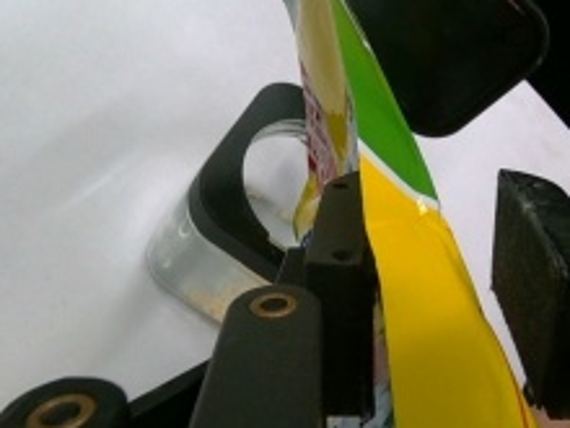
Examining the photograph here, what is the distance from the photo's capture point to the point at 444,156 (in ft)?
1.22

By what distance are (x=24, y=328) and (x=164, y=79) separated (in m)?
0.14

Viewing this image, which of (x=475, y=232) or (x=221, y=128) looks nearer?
(x=221, y=128)

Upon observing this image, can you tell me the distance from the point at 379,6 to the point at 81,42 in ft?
0.51

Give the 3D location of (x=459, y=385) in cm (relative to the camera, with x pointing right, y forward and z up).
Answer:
(2.3, 7.2, -2.3)

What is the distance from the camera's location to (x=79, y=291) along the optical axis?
0.25 m

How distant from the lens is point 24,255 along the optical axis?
0.24 metres

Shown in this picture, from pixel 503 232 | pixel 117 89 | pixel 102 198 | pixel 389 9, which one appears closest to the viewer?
pixel 503 232

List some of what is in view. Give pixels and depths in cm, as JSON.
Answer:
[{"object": "bag", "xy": [441, 341], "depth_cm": 7.5}]

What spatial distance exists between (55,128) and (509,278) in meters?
0.23

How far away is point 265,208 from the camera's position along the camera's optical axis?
11.78 inches

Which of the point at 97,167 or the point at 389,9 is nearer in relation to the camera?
the point at 389,9

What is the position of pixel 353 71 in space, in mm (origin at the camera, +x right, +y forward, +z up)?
(14, 112, 29)

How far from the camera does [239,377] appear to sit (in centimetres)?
6.2

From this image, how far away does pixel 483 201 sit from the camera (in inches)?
14.66

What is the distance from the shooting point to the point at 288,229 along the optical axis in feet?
0.99

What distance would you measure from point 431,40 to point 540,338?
15.2cm

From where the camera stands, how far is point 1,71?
10.53 inches
